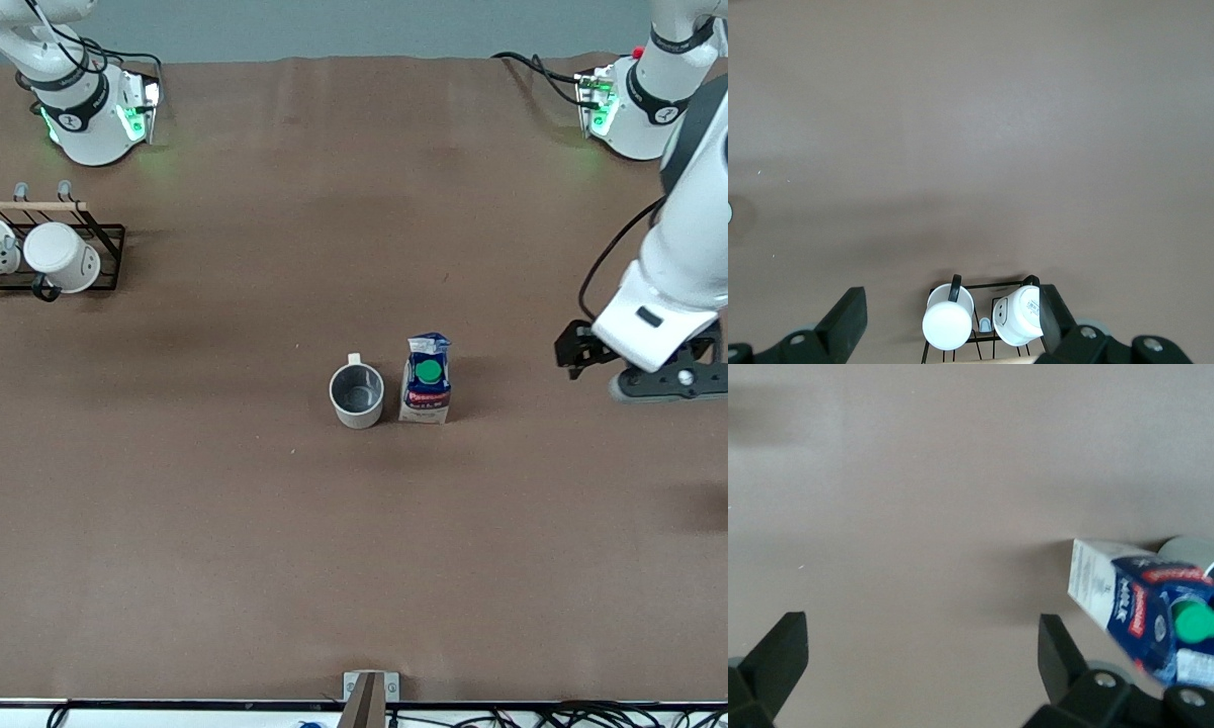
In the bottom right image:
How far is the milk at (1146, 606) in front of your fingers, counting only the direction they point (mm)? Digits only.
161
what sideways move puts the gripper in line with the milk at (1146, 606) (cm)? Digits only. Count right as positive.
18
